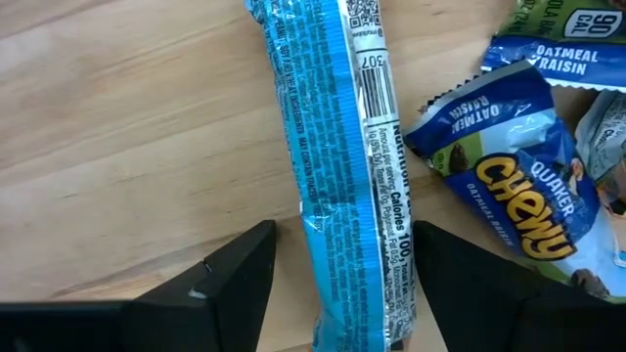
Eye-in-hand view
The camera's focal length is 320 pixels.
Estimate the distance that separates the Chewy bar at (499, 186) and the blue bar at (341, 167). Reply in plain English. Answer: From the Chewy bar at (499, 186) to the blue bar at (341, 167) it is 4.2 centimeters.
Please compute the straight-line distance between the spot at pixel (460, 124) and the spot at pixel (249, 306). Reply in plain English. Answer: As the crow flies, the spot at pixel (460, 124) to the spot at pixel (249, 306) is 7.3 centimeters.
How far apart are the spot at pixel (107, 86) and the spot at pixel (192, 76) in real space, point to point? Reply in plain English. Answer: The Euclidean distance from the spot at pixel (107, 86) to the spot at pixel (192, 76) measures 2.8 centimeters.
